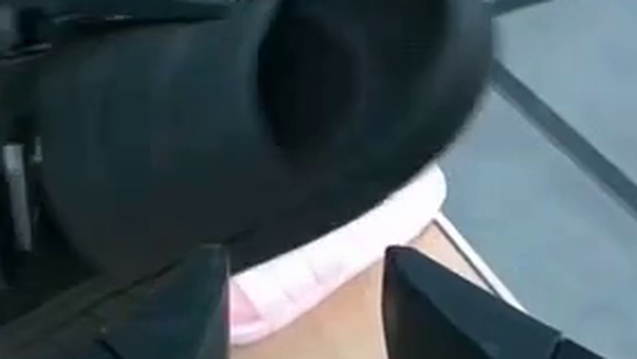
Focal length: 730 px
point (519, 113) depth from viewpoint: 209.2 centimetres.
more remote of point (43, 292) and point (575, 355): Point (43, 292).
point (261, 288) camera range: 47.7 centimetres.
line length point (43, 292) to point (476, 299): 20.0 centimetres.
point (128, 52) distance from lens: 22.4 centimetres.
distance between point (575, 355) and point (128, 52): 18.0 centimetres.
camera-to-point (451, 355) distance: 8.2 centimetres.
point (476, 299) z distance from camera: 8.8 centimetres.
